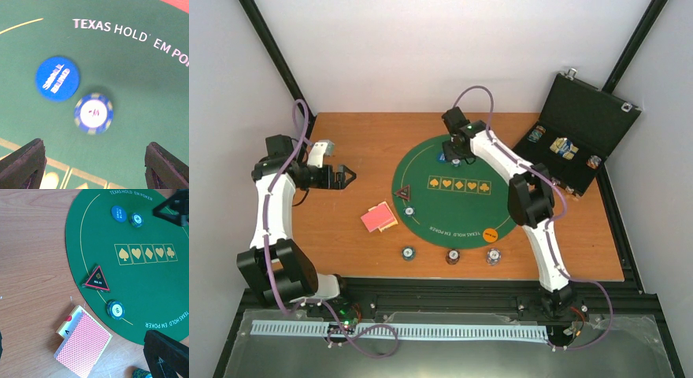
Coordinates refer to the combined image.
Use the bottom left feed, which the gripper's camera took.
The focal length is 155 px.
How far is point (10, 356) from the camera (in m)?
0.247
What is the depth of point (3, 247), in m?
0.283
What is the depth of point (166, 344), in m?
0.072
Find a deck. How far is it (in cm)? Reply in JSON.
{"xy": [84, 345], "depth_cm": 26.2}
